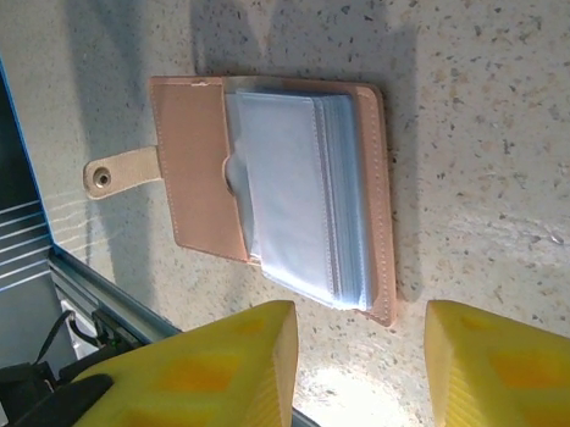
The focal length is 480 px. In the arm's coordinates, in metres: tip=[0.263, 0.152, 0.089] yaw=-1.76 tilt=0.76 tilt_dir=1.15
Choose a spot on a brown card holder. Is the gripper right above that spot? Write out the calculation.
Brown card holder: pixel (266, 203)
Where the gripper would land: (534, 199)
Error right in the image ~ -0.121 m
Error up in the image ~ -0.032 m
Image right, in the arm's axes = (cos(yaw), sin(yaw)) = (cos(-1.76), sin(-1.76)) = (-0.188, -0.982)
Image up, in the arm's axes = (-sin(yaw), cos(yaw)) = (0.982, -0.188)
Move = error right * image right + error up * image up = -0.121 * (-0.188, -0.982) + (-0.032) * (0.982, -0.188) = (-0.009, 0.125) m
Target = tip + move = (0.263, 0.152) + (-0.009, 0.125) = (0.254, 0.277) m
Length of the move = sqrt((-0.009)**2 + 0.125**2) = 0.125 m
Lined up (within 0.02 m)? 0.125 >= 0.02, so no
